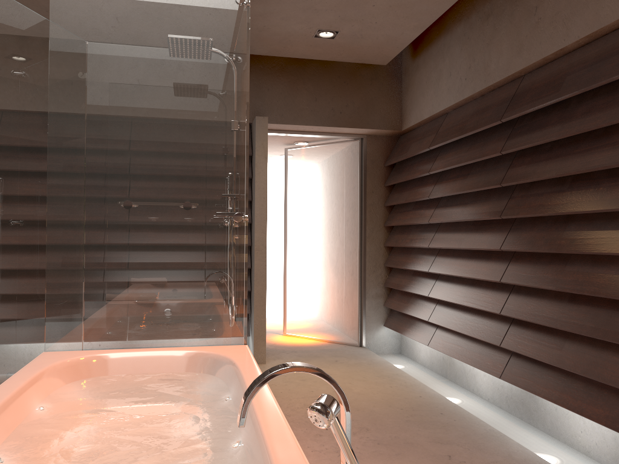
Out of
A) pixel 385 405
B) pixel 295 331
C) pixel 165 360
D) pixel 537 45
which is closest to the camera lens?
pixel 165 360

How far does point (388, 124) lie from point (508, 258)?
2044 mm

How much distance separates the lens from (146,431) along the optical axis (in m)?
1.64

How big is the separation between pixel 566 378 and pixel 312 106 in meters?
3.00

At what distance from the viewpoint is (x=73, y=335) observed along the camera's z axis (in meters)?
2.41

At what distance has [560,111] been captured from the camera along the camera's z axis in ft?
9.12

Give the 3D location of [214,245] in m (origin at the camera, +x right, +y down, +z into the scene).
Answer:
(-0.45, 0.06, 2.55)

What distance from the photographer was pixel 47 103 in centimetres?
293

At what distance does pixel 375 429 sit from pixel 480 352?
1004mm

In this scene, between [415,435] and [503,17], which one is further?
[503,17]

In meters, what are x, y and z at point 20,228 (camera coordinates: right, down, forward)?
(-1.48, -0.02, 2.74)

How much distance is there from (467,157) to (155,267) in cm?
218

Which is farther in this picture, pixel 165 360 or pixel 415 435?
pixel 415 435

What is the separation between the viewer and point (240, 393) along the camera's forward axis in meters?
1.87

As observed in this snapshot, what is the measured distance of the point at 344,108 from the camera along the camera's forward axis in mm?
4752

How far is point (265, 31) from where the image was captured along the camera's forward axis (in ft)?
12.7

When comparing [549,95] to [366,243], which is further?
[366,243]

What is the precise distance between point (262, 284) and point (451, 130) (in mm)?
1872

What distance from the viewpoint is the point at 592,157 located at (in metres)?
2.47

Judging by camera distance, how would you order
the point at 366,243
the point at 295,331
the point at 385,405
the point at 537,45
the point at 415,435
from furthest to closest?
the point at 295,331, the point at 366,243, the point at 385,405, the point at 537,45, the point at 415,435

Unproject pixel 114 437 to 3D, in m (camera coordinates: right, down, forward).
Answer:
(-0.57, 0.61, 1.58)

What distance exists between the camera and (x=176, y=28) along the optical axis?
252 centimetres

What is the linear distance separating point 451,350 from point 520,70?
190 cm
